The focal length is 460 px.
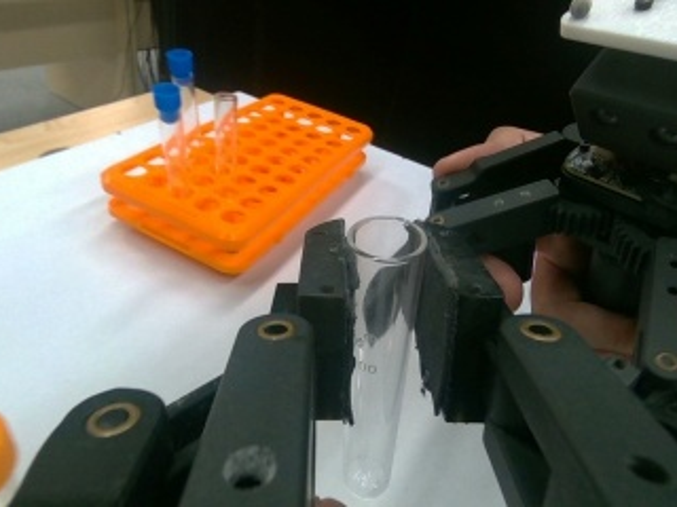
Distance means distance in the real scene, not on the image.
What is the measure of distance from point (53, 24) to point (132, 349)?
1578mm

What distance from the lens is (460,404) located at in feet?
0.280

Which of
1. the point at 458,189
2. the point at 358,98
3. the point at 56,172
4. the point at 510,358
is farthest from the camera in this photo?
the point at 358,98

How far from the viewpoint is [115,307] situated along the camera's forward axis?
0.292m

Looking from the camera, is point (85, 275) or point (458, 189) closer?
point (458, 189)

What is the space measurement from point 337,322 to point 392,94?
3.806 feet

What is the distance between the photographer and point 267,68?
52.37 inches

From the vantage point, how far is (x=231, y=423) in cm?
5.4

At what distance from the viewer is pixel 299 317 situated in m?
0.075

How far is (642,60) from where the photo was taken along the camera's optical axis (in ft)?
0.416

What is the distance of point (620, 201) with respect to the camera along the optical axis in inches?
5.88

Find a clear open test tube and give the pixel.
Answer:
(381, 349)

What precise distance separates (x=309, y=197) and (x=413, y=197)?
13.6 cm

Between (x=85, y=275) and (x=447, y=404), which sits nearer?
(x=447, y=404)

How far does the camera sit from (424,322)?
0.308 feet

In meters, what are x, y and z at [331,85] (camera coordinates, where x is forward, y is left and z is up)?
(1.245, 0.021, 0.458)

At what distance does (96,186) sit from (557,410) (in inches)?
16.38

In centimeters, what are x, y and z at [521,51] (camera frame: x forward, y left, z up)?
(94.3, -37.6, 41.6)
